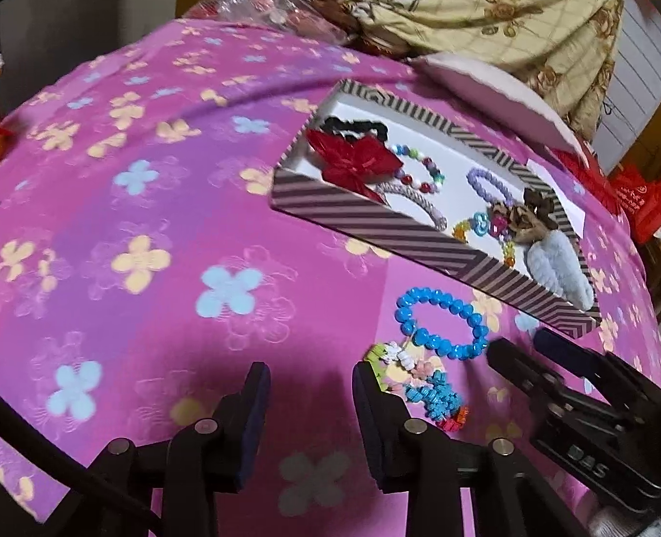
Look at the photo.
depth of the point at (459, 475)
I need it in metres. 0.058 m
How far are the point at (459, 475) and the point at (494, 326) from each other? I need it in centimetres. 17.5 cm
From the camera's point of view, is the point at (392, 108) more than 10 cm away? yes
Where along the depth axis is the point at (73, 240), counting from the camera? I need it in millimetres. 151 mm
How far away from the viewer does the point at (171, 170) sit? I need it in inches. 8.2 in
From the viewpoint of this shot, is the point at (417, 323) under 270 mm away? yes
